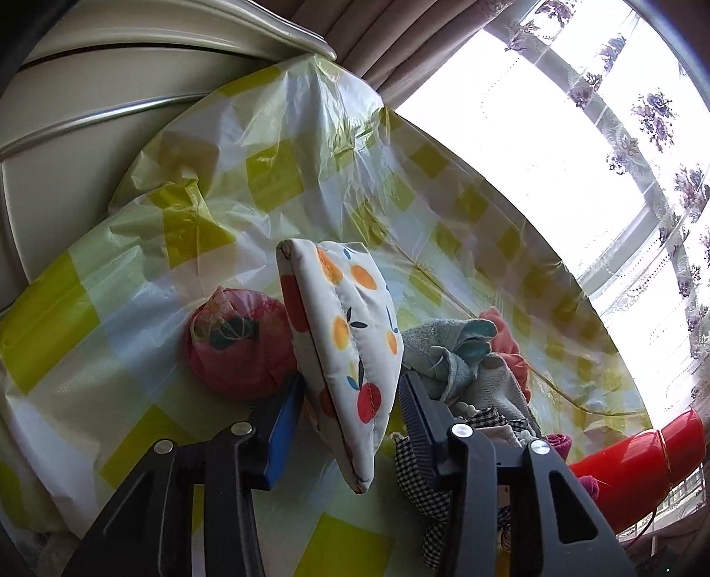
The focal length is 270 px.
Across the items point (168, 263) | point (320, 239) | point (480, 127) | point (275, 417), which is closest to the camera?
point (275, 417)

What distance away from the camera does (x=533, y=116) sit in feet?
1.216

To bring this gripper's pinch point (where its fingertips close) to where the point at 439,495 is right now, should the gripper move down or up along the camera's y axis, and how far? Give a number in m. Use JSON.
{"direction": "down", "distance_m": 0.075}

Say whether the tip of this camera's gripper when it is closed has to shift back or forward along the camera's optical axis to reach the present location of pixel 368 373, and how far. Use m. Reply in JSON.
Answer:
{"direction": "back", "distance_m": 0.019}

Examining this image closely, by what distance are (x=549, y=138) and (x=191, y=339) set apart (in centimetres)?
69.5

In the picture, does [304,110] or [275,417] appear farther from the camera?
[304,110]

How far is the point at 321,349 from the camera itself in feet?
0.326

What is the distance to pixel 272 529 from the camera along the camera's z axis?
0.103 meters

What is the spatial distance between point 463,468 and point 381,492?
116mm

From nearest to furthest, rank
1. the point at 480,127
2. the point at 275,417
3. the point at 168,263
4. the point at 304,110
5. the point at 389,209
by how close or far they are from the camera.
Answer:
1. the point at 275,417
2. the point at 168,263
3. the point at 304,110
4. the point at 389,209
5. the point at 480,127

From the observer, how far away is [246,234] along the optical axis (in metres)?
0.199

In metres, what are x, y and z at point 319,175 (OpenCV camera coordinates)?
(-0.030, -0.128, 0.247)

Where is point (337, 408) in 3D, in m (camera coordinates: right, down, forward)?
(-0.005, 0.039, 0.101)

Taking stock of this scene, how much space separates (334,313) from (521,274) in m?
0.510

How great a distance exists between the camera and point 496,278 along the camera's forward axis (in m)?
0.463

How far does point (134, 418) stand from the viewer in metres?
0.101

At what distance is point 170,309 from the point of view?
0.136 m

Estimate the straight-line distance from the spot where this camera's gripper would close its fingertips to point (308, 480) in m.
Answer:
0.069

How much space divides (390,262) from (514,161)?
0.425 meters

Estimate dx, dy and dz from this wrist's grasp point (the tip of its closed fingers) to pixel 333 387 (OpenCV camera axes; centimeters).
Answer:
(-0.6, -0.4, -3.1)

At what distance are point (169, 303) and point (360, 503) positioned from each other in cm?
16.5

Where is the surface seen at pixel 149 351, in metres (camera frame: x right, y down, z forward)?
(-0.109, 0.025, 0.119)

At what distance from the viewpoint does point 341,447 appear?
4.12 inches

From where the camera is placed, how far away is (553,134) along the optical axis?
14.92 inches

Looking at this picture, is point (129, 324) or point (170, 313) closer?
point (129, 324)

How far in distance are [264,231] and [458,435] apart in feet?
0.686

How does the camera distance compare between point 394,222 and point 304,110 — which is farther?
point 394,222
